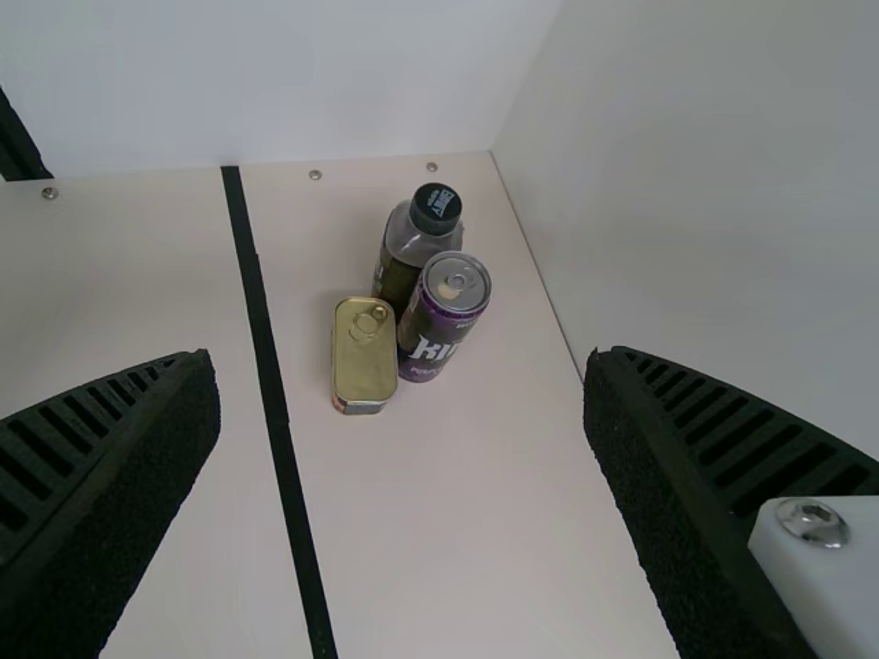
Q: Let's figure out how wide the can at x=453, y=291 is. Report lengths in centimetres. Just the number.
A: 5.0
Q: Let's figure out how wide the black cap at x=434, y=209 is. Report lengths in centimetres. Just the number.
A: 3.8
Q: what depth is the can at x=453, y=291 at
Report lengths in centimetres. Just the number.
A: 40.8
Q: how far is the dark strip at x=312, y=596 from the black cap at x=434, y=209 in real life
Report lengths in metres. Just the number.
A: 0.322
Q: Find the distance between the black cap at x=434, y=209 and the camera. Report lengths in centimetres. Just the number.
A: 41.7
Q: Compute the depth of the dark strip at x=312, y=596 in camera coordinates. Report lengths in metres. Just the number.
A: 0.429
